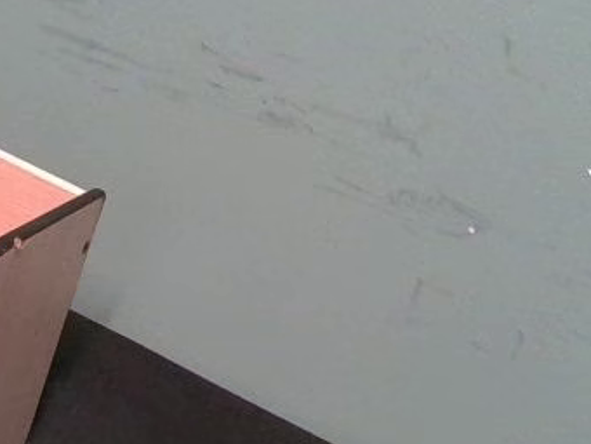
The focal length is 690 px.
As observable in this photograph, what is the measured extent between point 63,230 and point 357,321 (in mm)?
219

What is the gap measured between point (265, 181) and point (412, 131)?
0.09 meters

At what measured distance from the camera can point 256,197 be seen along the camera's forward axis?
1.317 feet

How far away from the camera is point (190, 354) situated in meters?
0.44

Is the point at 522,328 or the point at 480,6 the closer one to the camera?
the point at 480,6

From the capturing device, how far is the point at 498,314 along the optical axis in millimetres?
394

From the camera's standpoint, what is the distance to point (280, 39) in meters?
0.38

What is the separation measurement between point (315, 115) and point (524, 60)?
105 millimetres

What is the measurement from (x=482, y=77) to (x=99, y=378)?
25.5 centimetres

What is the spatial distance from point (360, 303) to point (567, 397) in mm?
125

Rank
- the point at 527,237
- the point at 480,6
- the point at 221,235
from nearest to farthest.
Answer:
the point at 480,6, the point at 527,237, the point at 221,235

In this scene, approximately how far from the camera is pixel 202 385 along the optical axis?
1.305 feet

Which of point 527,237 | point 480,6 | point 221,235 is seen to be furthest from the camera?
point 221,235

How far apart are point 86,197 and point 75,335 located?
0.17m

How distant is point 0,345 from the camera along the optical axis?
0.22 metres

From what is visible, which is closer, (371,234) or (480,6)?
(480,6)

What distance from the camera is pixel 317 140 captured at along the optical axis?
0.39 meters

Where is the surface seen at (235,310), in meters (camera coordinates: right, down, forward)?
(-0.038, 0.055, 0.423)

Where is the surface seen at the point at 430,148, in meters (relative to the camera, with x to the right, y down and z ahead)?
(0.069, -0.038, 0.378)

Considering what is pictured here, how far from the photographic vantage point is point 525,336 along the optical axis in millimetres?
395

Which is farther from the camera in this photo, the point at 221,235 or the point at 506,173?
the point at 221,235

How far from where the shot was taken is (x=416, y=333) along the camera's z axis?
0.41 meters

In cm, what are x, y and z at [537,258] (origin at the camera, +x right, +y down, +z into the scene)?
(12.7, 2.0, 38.3)
